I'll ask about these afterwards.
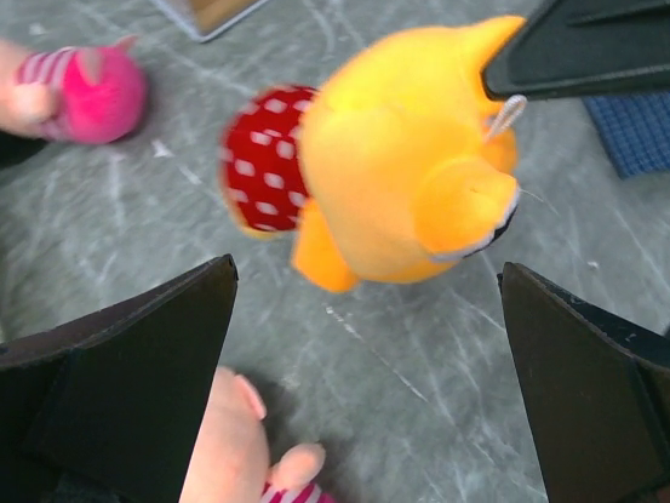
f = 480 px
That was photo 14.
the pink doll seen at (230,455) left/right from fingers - left: 3.2 inches
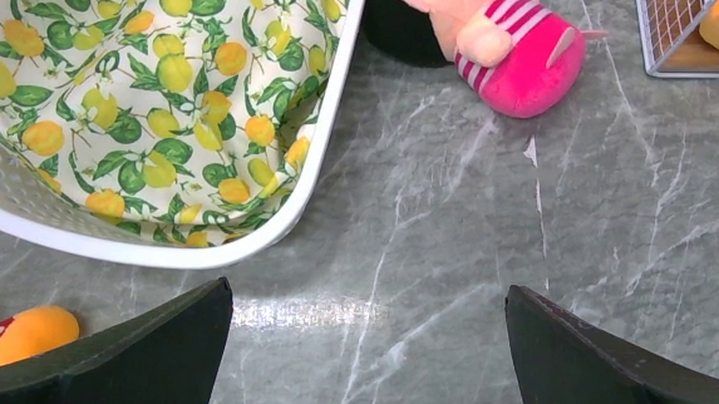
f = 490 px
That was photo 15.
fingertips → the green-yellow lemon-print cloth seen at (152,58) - 10.0 inches
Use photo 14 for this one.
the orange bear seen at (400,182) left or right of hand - right
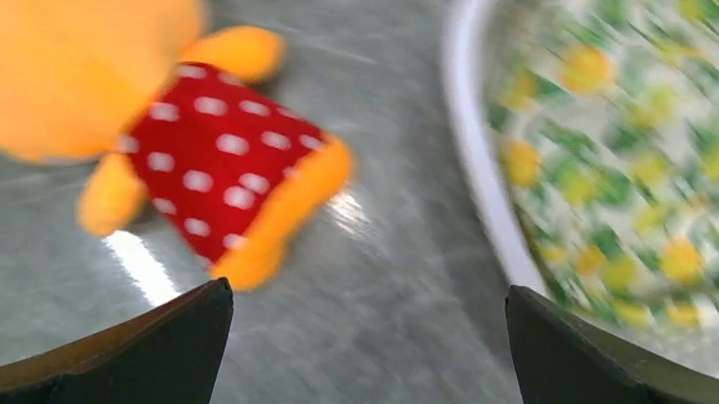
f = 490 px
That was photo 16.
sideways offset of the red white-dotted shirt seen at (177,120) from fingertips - left: 3.3 inches
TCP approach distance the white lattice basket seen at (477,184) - 2.9 inches
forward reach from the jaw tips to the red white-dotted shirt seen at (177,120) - 3.4 inches
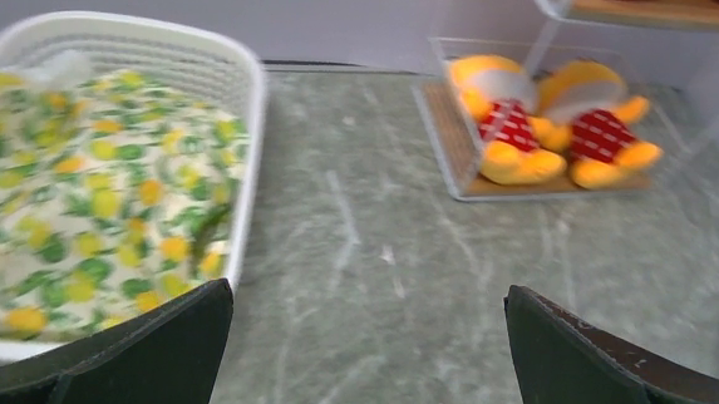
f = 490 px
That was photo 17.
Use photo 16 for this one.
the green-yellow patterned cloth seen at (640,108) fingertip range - 6.5 inches
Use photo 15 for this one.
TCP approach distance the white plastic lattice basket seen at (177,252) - 3.6 inches
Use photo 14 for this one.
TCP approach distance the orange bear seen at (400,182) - 1.4 inches
